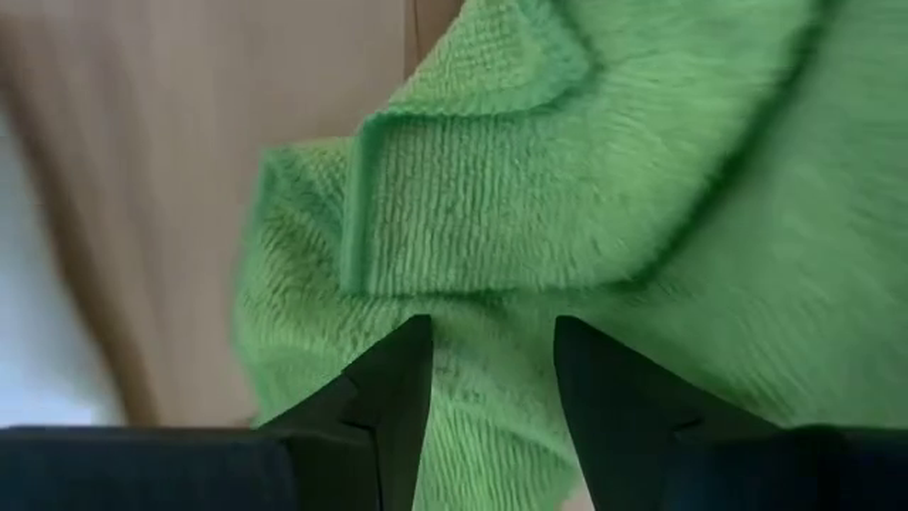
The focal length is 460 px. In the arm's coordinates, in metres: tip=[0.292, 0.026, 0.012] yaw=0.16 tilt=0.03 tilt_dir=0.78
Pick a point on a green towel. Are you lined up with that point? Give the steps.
Green towel: pixel (626, 168)
Going straight down, the gripper lands at: (499, 336)
Gap right in the image ≈ 0.022 m
Gap up in the image ≈ 0.041 m
Image right, in the arm's axes = (cos(yaw), sin(yaw)) = (cos(0.16), sin(0.16)) = (0.987, 0.159)
Image up, in the arm's axes = (-sin(yaw), cos(yaw)) = (-0.159, 0.987)
Move = gap right · image right + gap up · image up = 0.022 · (0.987, 0.159) + 0.041 · (-0.159, 0.987) = (0.015, 0.044) m
New position = tip + move = (0.292, 0.026) + (0.015, 0.044) = (0.307, 0.070) m
Distance to move = √(0.015² + 0.044²) = 0.046 m
Lined up (within 0.02 m)? 0.046 ≥ 0.02, so no
